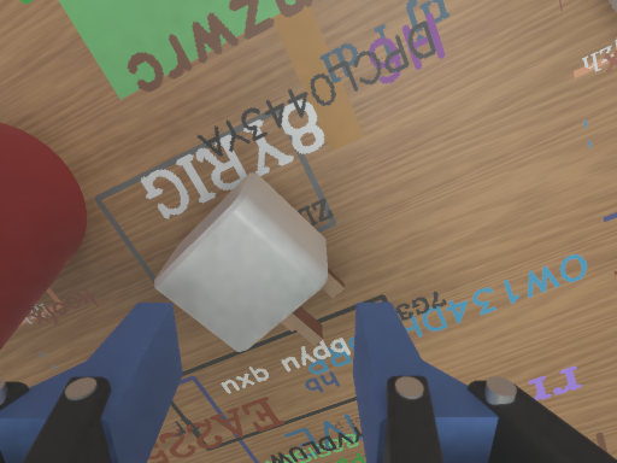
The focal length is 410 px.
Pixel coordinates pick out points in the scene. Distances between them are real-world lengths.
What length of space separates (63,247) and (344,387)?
0.127 metres

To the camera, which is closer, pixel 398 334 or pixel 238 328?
pixel 398 334

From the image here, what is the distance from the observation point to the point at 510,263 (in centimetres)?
16.0

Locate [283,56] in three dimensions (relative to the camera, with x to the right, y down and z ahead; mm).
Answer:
(-8, -56, 131)

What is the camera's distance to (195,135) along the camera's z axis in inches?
5.55

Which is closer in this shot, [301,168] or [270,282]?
[270,282]

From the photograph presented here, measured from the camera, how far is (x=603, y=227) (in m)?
0.154

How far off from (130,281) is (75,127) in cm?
6.1

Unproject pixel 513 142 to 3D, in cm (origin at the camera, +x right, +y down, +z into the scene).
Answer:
(7.1, -3.1, 14.1)

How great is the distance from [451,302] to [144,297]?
0.125m

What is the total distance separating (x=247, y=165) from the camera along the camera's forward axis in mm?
145

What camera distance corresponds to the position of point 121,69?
0.133 metres

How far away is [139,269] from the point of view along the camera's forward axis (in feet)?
0.531

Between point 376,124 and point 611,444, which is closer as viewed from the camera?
point 376,124

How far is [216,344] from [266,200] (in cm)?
7.9

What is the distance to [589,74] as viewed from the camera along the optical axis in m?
0.132

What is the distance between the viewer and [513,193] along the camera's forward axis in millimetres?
149
